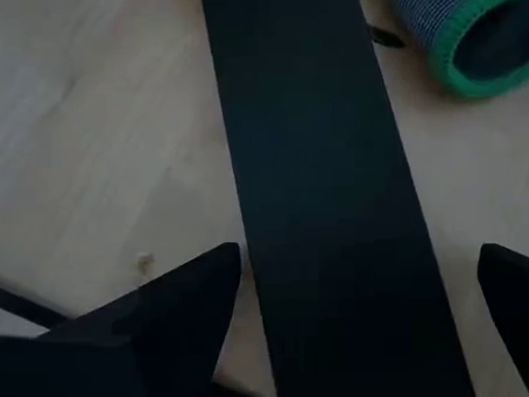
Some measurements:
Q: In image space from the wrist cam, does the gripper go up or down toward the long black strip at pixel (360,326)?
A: For the fingers to point right at the long black strip at pixel (360,326), the wrist-cam view says move down.
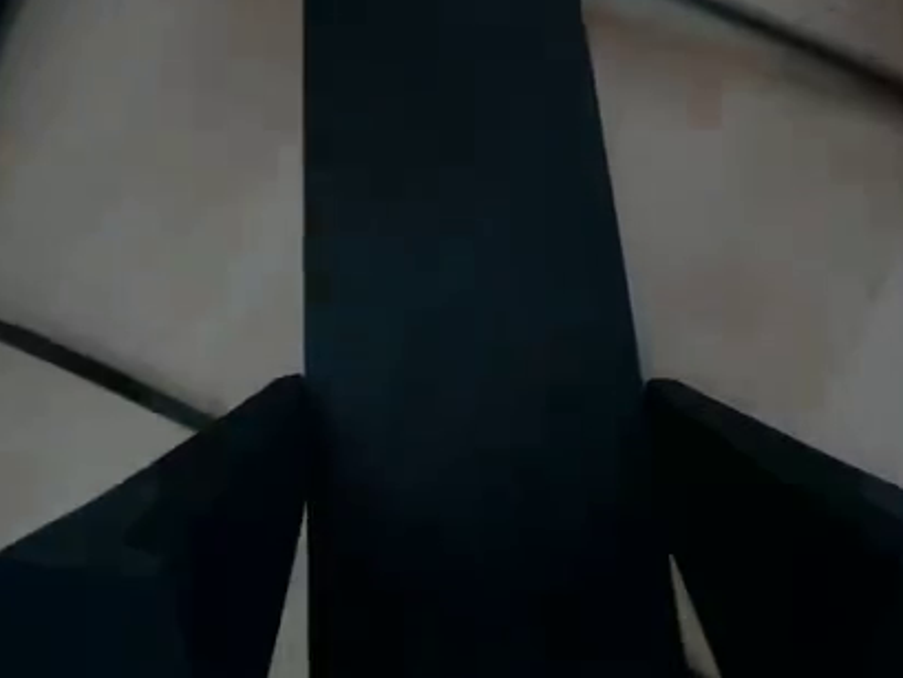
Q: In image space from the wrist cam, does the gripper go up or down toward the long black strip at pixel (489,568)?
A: For the fingers to point right at the long black strip at pixel (489,568), the wrist-cam view says move down.
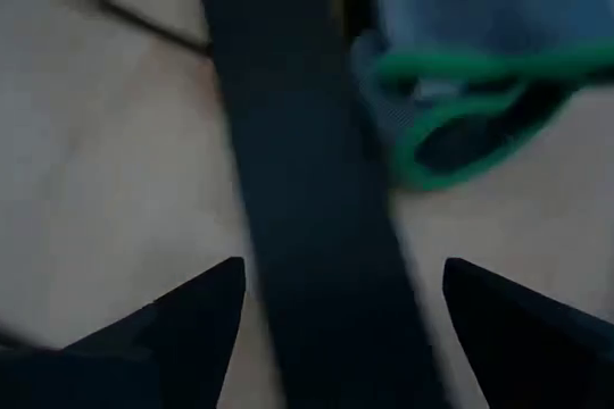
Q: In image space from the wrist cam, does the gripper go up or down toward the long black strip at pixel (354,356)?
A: For the fingers to point right at the long black strip at pixel (354,356), the wrist-cam view says move down.
